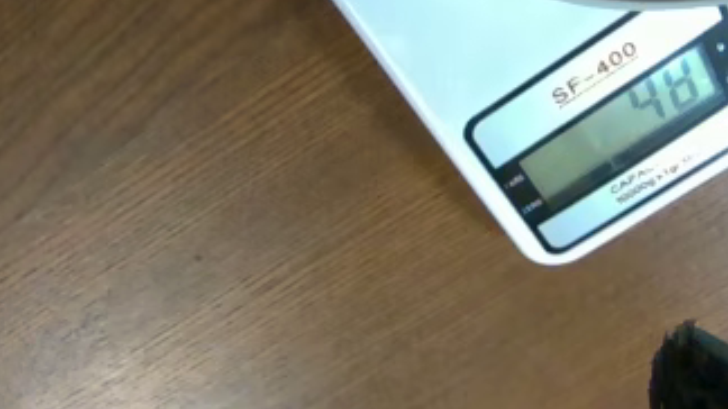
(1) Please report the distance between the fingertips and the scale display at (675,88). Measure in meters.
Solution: 0.128 m
